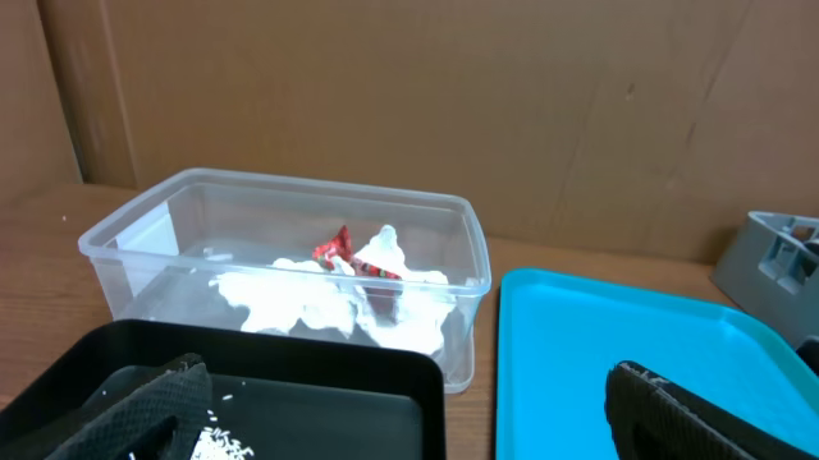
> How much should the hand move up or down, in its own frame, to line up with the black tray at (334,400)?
down by 19.2 centimetres
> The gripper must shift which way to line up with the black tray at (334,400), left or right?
left
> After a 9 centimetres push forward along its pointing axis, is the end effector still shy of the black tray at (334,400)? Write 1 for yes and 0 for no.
1
